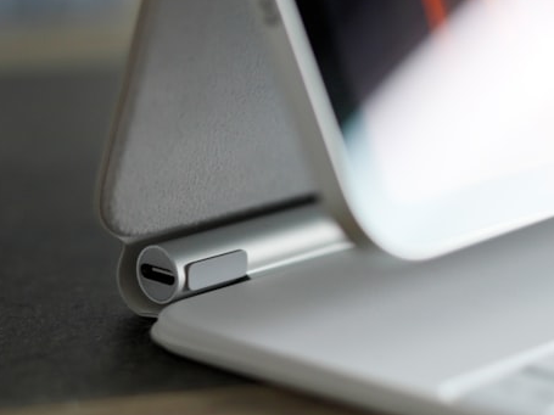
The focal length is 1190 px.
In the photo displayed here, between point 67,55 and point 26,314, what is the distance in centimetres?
68

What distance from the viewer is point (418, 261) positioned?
359mm

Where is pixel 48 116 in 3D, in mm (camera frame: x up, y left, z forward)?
(61, 152, 793)

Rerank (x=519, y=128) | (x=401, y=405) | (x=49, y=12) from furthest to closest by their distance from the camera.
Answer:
(x=49, y=12) → (x=519, y=128) → (x=401, y=405)

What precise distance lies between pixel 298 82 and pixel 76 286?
0.49ft

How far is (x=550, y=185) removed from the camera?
1.14ft

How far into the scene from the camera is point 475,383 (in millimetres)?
284

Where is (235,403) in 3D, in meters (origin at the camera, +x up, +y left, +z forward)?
(-0.05, 0.01, 0.31)

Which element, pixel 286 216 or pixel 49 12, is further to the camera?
pixel 49 12

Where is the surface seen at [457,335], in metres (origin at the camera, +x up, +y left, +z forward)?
(-0.03, -0.05, 0.31)

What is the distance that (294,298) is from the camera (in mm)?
353

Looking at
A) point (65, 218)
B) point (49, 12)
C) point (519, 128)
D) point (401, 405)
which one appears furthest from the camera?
point (49, 12)

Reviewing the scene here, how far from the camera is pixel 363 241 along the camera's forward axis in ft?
1.03

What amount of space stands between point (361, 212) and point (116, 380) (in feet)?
0.28

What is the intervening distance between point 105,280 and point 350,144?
0.15 metres

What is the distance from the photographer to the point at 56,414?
1.01ft

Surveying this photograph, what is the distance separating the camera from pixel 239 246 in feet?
1.24

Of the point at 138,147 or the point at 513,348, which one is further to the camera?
the point at 138,147

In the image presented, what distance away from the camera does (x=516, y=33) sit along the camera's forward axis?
356mm

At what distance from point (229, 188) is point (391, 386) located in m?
0.13

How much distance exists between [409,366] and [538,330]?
0.04 meters

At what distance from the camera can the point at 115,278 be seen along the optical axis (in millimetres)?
434

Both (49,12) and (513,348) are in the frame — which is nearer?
(513,348)
